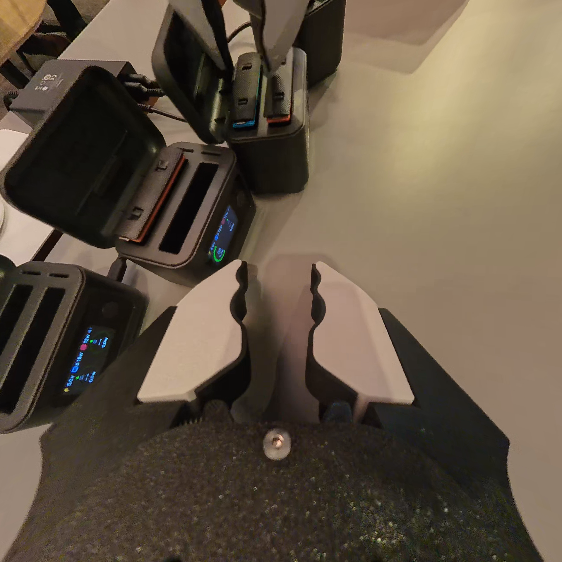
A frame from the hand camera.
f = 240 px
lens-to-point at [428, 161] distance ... 6.6 in
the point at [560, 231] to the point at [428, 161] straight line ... 3.4 in
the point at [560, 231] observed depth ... 5.5 in
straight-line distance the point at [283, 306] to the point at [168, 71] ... 5.0 in
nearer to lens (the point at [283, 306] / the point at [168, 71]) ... The point at [168, 71]
